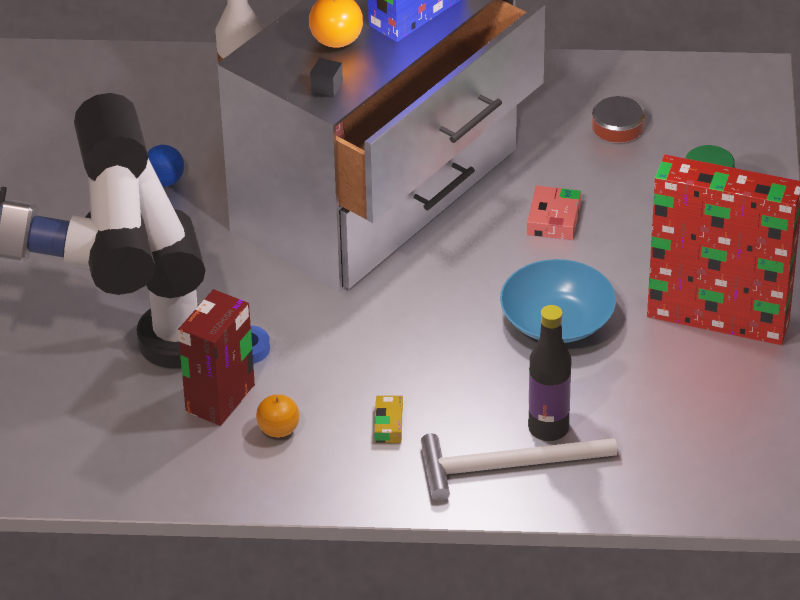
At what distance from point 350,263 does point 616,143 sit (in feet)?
1.79

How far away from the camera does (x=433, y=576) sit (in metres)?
5.34

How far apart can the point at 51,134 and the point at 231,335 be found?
0.72 metres

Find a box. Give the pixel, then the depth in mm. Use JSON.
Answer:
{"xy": [216, 357], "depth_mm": 4296}

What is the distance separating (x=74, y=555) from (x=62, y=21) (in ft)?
5.09

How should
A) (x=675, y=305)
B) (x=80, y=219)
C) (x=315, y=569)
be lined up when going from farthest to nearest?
(x=315, y=569) > (x=675, y=305) > (x=80, y=219)

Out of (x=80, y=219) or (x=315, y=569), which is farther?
(x=315, y=569)

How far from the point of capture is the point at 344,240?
14.835ft

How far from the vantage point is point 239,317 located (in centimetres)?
431.9

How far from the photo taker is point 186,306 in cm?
443.1

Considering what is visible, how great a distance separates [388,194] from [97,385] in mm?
517

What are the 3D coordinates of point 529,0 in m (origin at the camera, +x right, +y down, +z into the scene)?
(0.282, -0.653, 6.535)

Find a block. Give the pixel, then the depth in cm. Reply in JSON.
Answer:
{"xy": [326, 77], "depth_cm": 438.8}

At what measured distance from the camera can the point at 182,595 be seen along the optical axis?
531.7cm

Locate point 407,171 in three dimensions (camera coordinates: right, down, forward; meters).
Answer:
(0.011, -0.191, 4.461)

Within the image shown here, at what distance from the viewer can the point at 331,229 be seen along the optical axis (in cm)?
451.2

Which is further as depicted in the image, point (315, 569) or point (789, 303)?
point (315, 569)

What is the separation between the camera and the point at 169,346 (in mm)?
4463

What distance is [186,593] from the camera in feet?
17.45
